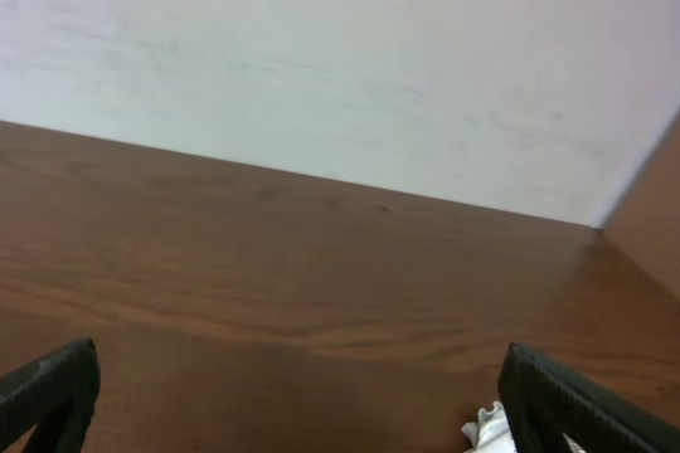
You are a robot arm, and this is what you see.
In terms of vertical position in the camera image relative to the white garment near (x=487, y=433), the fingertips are further up.
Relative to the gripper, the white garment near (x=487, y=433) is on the right.
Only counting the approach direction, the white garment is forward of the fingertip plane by 10.0cm.
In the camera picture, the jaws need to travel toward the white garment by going down.
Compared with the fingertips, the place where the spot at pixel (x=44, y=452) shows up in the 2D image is lower.
